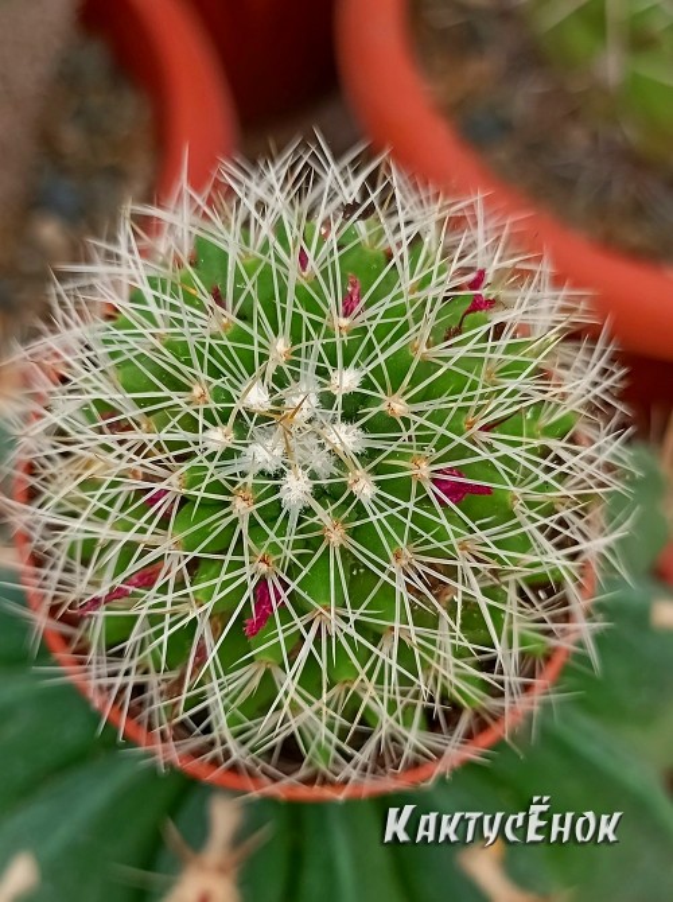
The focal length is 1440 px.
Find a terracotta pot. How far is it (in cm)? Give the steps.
Location: (268, 785)
Edge pixels: (54, 656), (494, 745)
Span in pixels = √((494 - 54)² + (745 - 656)²) = 449 px
True span ≈ 4.3 cm
Depth = focal length · true span / span in pixels = 1440 · 4.3 / 449 = 13.8 cm
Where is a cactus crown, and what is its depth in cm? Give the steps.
Location: (318, 473)
Edge pixels: (307, 774), (323, 155)
Span in pixels = √((323 - 307)² + (774 - 155)²) = 619 px
True span ≈ 5.6 cm
Depth = focal length · true span / span in pixels = 1440 · 5.6 / 619 = 13.0 cm
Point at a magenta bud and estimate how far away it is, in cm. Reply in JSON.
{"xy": [455, 486], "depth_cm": 12.4}
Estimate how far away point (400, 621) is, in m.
0.125
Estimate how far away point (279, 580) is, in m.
0.123
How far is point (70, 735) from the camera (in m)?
0.146
